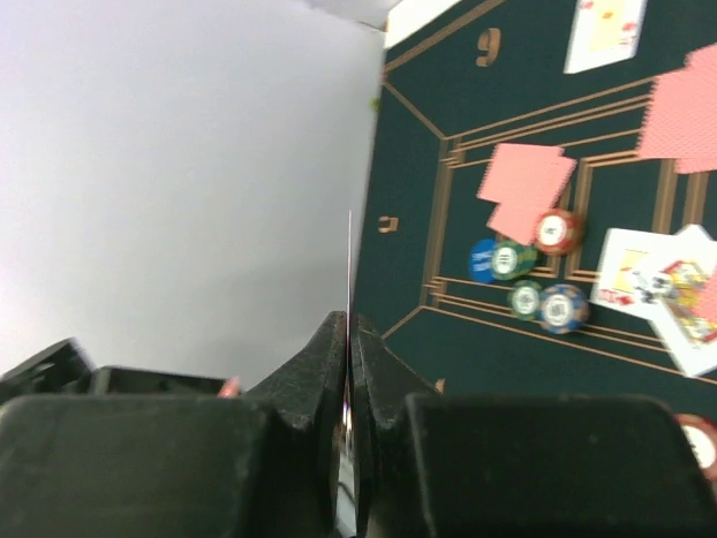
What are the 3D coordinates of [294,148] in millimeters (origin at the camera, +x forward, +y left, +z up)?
(774, 109, 207)

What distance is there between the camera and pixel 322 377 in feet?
0.296

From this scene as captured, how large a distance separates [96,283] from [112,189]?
0.465 feet

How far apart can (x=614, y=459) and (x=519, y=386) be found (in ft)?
1.423

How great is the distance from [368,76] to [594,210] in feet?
1.846

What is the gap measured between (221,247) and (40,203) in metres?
0.255

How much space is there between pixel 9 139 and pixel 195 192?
24.7 cm

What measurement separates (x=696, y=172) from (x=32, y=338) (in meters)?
0.788

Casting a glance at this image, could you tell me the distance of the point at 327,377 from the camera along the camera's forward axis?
91 millimetres

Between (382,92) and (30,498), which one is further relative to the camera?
(382,92)

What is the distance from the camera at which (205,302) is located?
0.731 m

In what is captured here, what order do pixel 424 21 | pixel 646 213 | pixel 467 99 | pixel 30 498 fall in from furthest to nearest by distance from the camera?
pixel 424 21
pixel 467 99
pixel 646 213
pixel 30 498

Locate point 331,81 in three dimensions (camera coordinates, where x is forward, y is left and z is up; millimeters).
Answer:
(792, 48, 330)

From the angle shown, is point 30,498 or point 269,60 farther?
point 269,60

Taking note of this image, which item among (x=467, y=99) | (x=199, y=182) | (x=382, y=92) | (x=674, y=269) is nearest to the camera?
(x=674, y=269)

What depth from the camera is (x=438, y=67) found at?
2.032 feet

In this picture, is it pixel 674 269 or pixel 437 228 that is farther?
pixel 437 228

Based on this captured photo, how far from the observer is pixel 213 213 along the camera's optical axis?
2.384ft

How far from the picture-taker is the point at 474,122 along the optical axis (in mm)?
539

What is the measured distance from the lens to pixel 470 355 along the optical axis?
0.498 m

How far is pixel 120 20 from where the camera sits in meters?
0.651

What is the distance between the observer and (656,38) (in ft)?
1.145

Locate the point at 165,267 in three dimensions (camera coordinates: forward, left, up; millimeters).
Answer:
(703, 300, 2)
